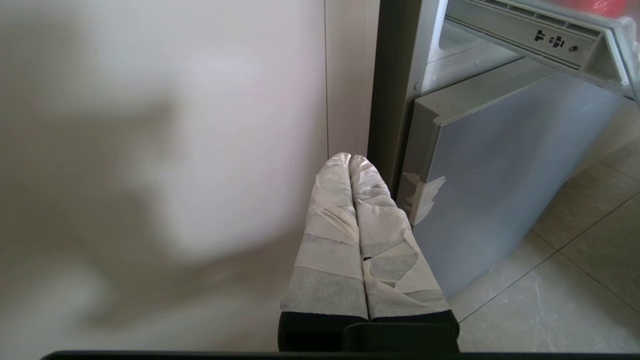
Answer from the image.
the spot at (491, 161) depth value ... 525 mm.
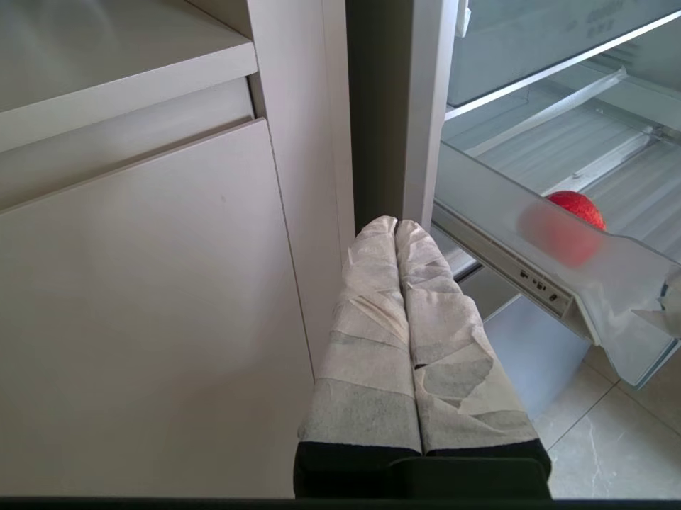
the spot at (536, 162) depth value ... 619 mm.
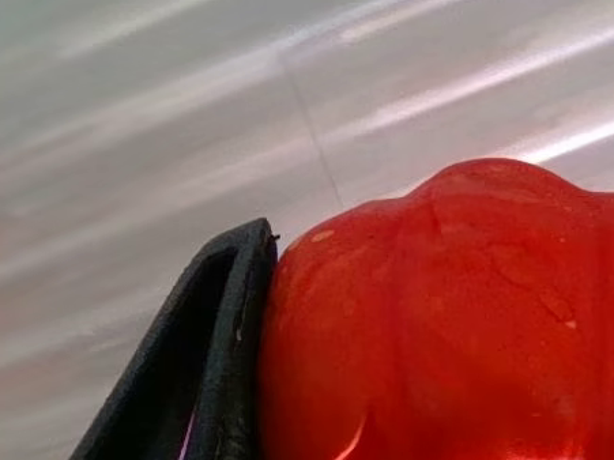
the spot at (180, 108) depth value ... 271 mm.
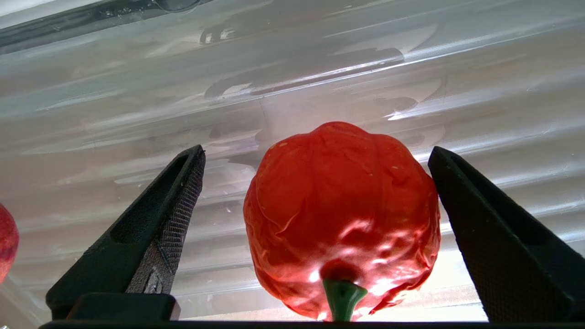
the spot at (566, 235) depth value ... 169 mm.
